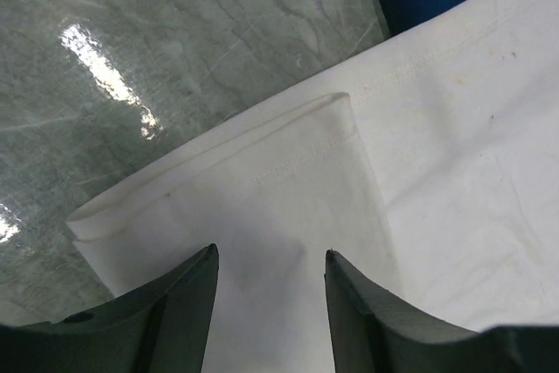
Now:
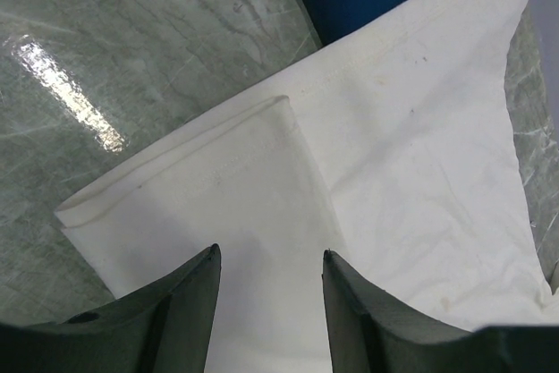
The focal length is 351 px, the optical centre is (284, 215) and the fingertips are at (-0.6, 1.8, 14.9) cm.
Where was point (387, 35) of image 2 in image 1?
[474, 23]
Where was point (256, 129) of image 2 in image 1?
[307, 131]
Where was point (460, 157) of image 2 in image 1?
[534, 172]
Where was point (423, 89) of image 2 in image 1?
[508, 90]
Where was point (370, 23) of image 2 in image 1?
[455, 8]
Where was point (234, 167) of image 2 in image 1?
[278, 175]
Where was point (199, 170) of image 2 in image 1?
[237, 177]
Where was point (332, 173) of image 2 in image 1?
[391, 186]
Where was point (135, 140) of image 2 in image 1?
[165, 139]
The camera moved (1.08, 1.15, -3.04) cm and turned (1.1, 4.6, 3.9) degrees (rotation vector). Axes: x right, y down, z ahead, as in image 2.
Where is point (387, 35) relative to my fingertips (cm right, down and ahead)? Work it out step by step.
Match in image 1: (474, 23)
Lens distortion: small
Without the rotation = (474, 23) rotated by (-1.1, -4.6, -3.9) degrees = (425, 28)
Disparity in x = 425 − 387 = 38 px
Pixels from centre = 425 − 284 = 141 px
Depth = (focal length × move right − pixels from centre × move ahead) / disparity = (351 × 1.08 − 141 × (-3.04)) / 38 = (379.08 − (-428.64)) / 38 = 807.72 / 38 = 21.3 cm
Right of the camera = (x − centre x) × depth / focal length = (387 − 284) × 21.3 / 351 = 6.3 cm
Down from the camera = (y − centre y) × depth / focal length = (35 − 215) × 21.3 / 351 = -10.9 cm
Offset = (right, down, depth) − fingertips = (6.3, -10.9, 21.3) − (-0.6, 1.8, 14.9) = (6.9, -12.7, 6.4) cm
Would the fingertips close on that exact spot? no
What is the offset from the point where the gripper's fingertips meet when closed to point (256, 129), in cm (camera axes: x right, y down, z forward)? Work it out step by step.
Match in image 1: (307, 131)
Lens distortion: small
Without the rotation = (307, 131) rotated by (-1.1, -4.6, -3.9) degrees = (273, 138)
Disparity in x = 273 − 256 = 17 px
Pixels from centre = 273 − 284 = -11 px
Depth = (focal length × move right − pixels from centre × move ahead) / disparity = (351 × 1.08 − (-11) × (-3.04)) / 17 = (379.08 − 33.44) / 17 = 345.64 / 17 = 20.3 cm
Right of the camera = (x − centre x) × depth / focal length = (256 − 284) × 20.3 / 351 = -1.6 cm
Down from the camera = (y − centre y) × depth / focal length = (129 − 215) × 20.3 / 351 = -5.0 cm
Offset = (right, down, depth) − fingertips = (-1.6, -5.0, 20.3) − (-0.6, 1.8, 14.9) = (-1.0, -6.8, 5.4) cm
Would the fingertips close on that exact spot? no
